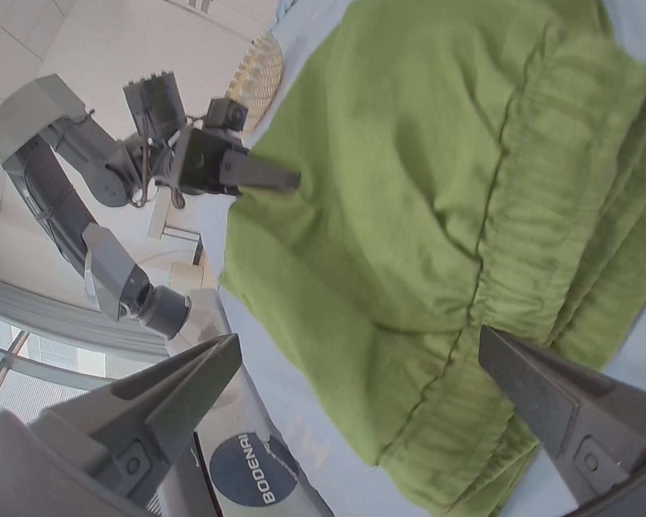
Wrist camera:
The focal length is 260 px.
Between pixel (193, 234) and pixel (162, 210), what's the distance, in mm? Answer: Roughly 545 millimetres.
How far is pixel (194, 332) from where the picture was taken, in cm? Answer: It's 41.8 centimetres away.
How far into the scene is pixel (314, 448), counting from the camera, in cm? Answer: Maybe 18.9 centimetres.
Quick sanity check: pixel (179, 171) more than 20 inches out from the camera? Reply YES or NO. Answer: NO
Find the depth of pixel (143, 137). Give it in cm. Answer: Around 20.8 centimetres.
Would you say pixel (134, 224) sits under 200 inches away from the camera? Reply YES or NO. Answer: YES
